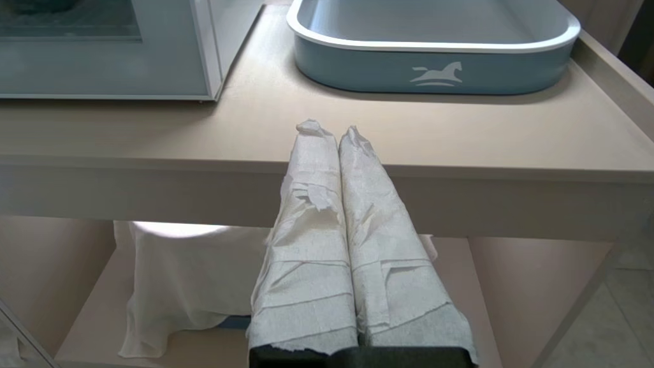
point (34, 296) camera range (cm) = 69
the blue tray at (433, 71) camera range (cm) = 47
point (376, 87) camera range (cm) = 48
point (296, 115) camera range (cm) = 45
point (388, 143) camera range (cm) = 42
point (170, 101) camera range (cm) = 47
